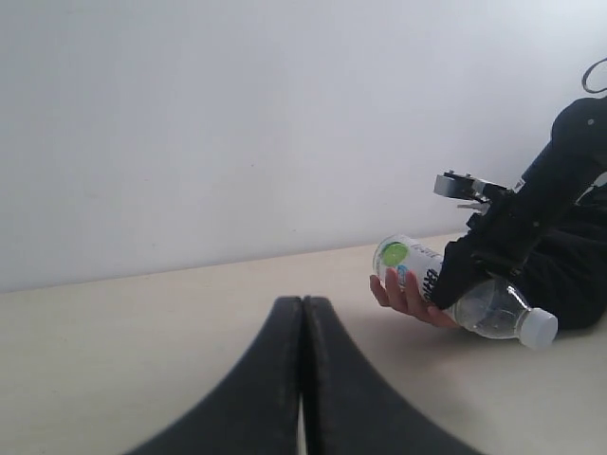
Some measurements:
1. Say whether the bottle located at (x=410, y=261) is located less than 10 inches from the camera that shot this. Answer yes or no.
No
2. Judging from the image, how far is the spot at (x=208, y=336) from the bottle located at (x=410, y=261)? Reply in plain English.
The vector from the spot at (x=208, y=336) to the bottle located at (x=410, y=261) has a length of 10.0 inches.
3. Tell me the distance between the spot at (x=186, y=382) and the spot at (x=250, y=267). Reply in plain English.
The distance separating the spot at (x=186, y=382) and the spot at (x=250, y=267) is roughly 11.6 inches.
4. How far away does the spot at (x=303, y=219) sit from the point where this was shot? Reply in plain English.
The distance from the camera to the spot at (x=303, y=219) comes out to 32.1 inches.
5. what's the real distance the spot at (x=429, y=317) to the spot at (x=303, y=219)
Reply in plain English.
A straight line from the spot at (x=429, y=317) to the spot at (x=303, y=219) would be 14.5 inches long.
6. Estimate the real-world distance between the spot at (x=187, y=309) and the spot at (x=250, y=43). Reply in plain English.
The distance from the spot at (x=187, y=309) to the spot at (x=250, y=43) is 14.9 inches.
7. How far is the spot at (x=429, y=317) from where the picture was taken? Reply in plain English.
The spot at (x=429, y=317) sits 19.0 inches from the camera.
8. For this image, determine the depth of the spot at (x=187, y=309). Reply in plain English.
Judging by eye, the spot at (x=187, y=309) is 24.3 inches from the camera.
